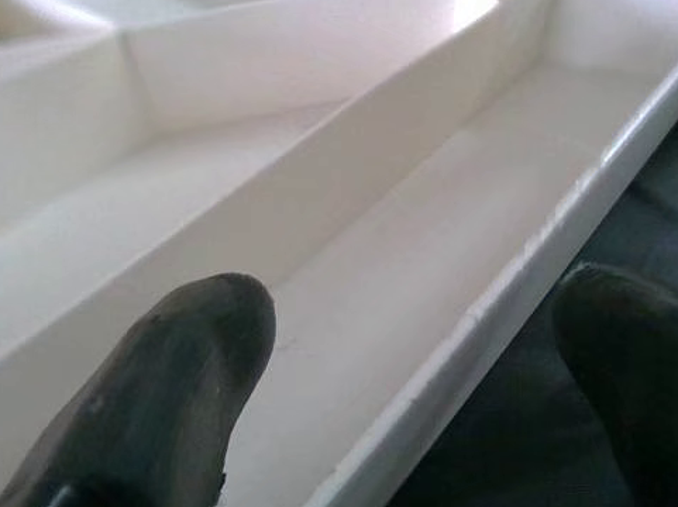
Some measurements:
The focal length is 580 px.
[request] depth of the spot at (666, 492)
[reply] The spot at (666, 492) sits about 7 centimetres away.
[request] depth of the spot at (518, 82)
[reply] The spot at (518, 82) sits about 24 centimetres away.
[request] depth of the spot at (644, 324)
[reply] The spot at (644, 324) sits about 7 centimetres away.
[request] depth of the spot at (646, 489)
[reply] The spot at (646, 489) sits about 7 centimetres away.
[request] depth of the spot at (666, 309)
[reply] The spot at (666, 309) sits about 7 centimetres away.
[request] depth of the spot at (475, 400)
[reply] The spot at (475, 400) sits about 13 centimetres away.
